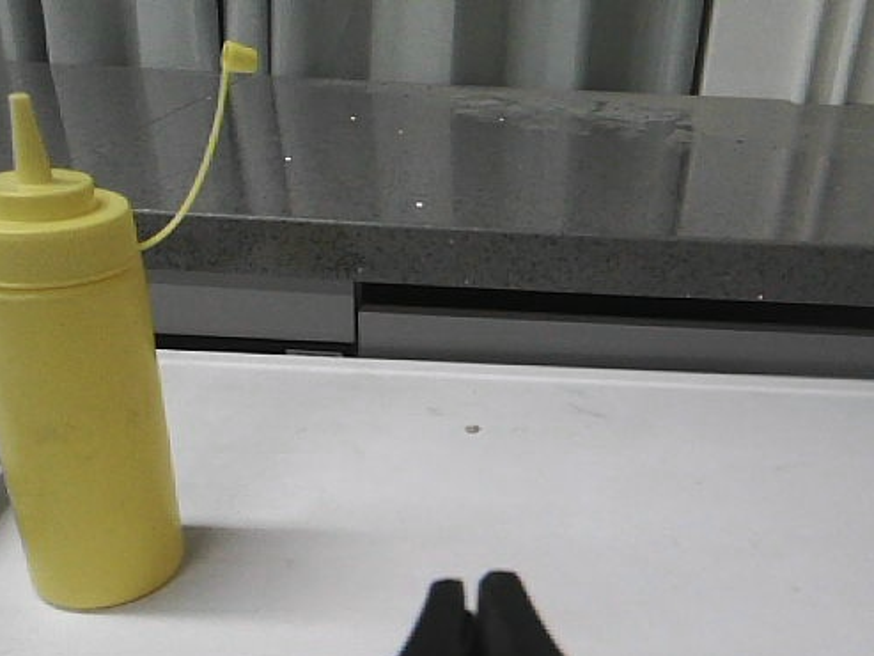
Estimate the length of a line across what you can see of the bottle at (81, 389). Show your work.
Physical size ≈ 18.6 cm
Edges: (40, 131), (115, 604)
Size in pixels = √((115 - 40)² + (604 - 131)²) = 479 px
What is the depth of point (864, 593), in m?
0.40
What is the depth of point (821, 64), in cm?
106.5
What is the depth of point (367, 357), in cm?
60.6
